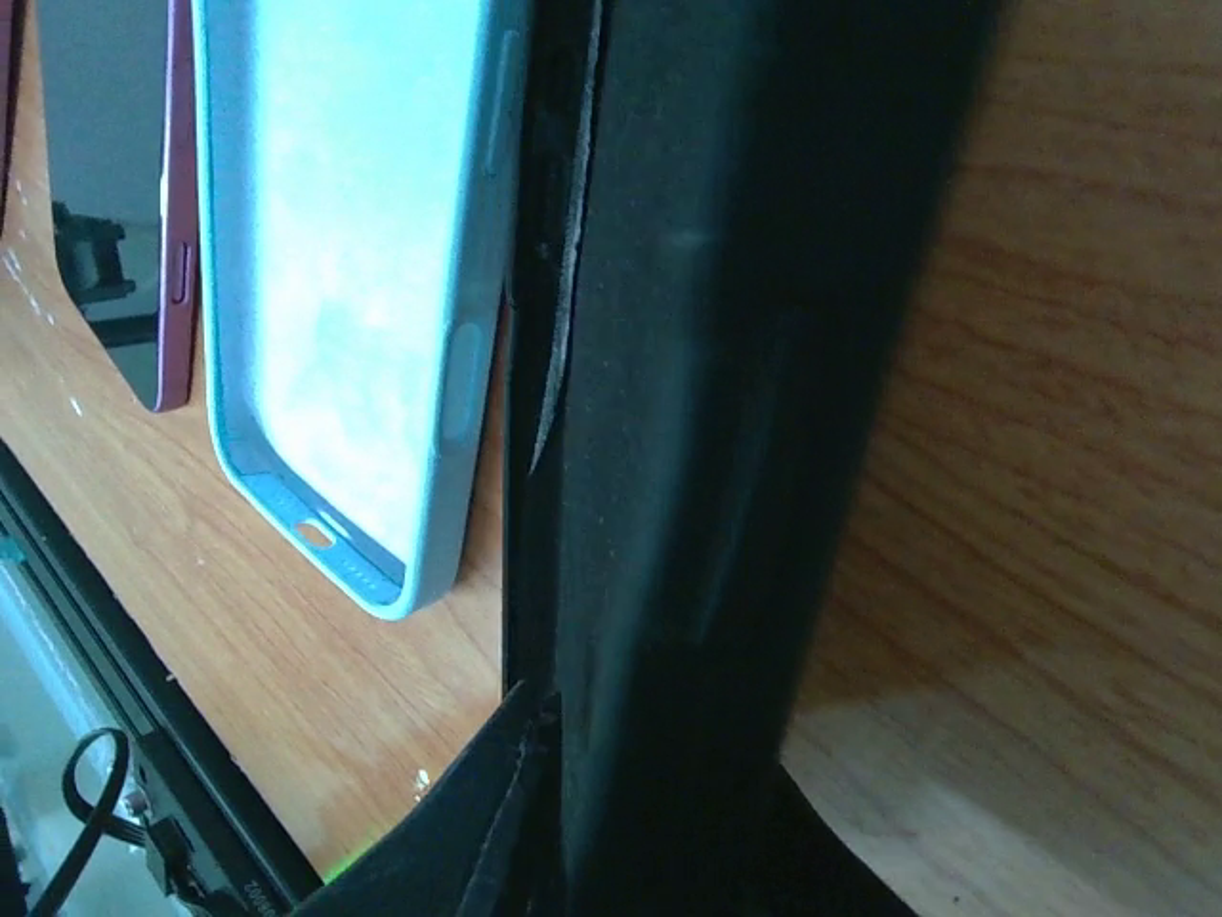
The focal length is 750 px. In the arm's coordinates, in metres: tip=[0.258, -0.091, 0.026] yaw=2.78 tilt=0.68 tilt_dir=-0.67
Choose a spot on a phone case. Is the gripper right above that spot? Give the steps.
Phone case: at (358, 123)
Spot straight below the gripper: (701, 646)
Offset right in the image ≈ -0.067 m
Offset up in the image ≈ 0.077 m
Image right, in the arm's axes = (cos(yaw), sin(yaw)) = (cos(2.78), sin(2.78)) = (-0.935, 0.354)
Image up, in the arm's axes = (-sin(yaw), cos(yaw)) = (-0.354, -0.935)
Move = offset right × image right + offset up × image up = -0.067 × (-0.935, 0.354) + 0.077 × (-0.354, -0.935) = (0.035, -0.096) m
Target = tip + move = (0.258, -0.091) + (0.035, -0.096) = (0.293, -0.187) m
Length of the move = √(0.035² + (-0.096)²) = 0.102 m
Lined up (within 0.02 m)? 0.102 ≥ 0.02, so no
